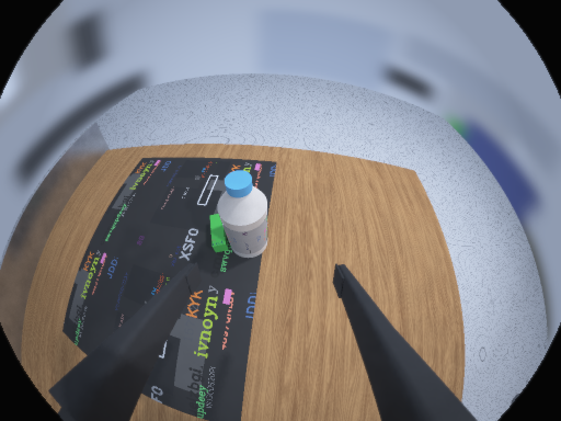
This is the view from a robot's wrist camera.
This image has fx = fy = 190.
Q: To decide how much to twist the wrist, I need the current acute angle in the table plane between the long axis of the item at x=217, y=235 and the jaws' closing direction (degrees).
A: 75 deg
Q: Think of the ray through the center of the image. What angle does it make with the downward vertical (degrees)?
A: 37 deg
